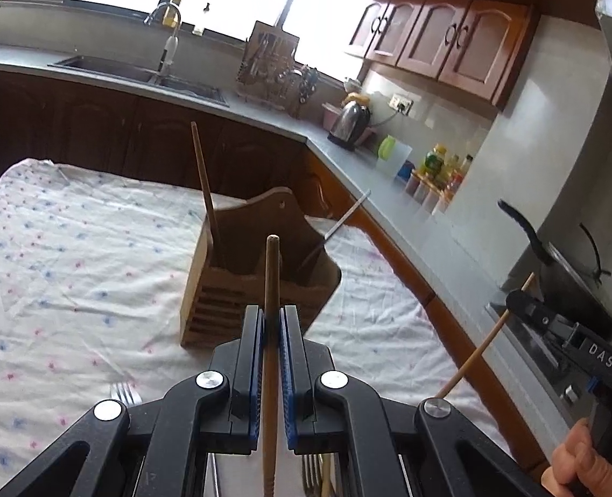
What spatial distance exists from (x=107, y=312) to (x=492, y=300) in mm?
846

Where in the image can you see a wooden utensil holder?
(257,288)

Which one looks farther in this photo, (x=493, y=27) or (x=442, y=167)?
(x=442, y=167)

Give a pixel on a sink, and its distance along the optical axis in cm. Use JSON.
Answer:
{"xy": [138, 70], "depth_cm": 127.6}

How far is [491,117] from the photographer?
1.12m

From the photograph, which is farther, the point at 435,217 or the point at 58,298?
the point at 435,217

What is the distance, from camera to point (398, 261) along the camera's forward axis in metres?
0.83

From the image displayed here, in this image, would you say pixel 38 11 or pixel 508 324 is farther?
pixel 38 11

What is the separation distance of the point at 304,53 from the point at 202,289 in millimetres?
1988

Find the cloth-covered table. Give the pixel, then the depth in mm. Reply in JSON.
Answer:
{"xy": [51, 294], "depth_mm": 301}

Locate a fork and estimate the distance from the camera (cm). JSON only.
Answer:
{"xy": [124, 393], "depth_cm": 26.4}

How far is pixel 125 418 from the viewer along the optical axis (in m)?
0.06

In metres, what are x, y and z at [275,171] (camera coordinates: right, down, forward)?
(-0.134, -0.343, 1.462)

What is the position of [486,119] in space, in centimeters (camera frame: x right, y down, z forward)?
(81.0, -54.7, 123.1)

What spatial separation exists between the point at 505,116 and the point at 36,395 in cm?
131.2

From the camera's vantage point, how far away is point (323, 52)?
1876mm

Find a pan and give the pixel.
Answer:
(563, 267)

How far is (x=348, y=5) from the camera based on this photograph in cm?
172.0

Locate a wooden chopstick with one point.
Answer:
(271, 348)

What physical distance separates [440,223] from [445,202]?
0.284 ft

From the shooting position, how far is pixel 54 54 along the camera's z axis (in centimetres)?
104.2

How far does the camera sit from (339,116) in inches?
60.07

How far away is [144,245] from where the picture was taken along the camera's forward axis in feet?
1.48
